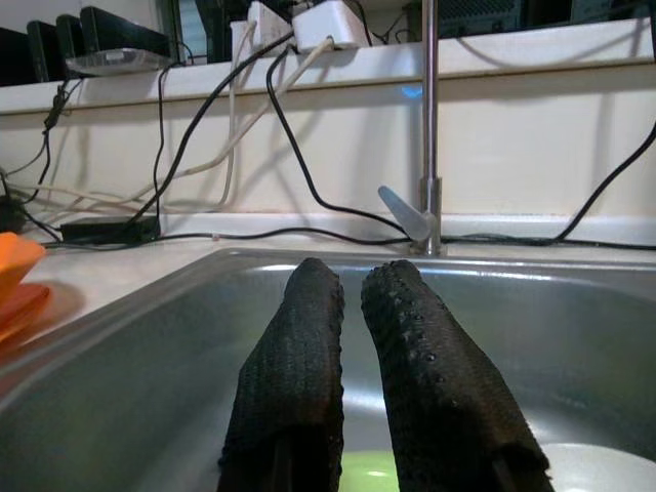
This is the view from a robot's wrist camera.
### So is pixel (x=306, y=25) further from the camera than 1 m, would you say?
No

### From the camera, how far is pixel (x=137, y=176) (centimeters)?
Around 62.1 cm

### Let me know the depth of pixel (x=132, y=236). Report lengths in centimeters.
Around 58.4 cm

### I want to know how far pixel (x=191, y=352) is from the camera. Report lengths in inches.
Around 16.1 in

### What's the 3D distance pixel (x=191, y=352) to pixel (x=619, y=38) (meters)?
Around 0.524 m

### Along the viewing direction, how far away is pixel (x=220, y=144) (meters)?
Around 0.569 m

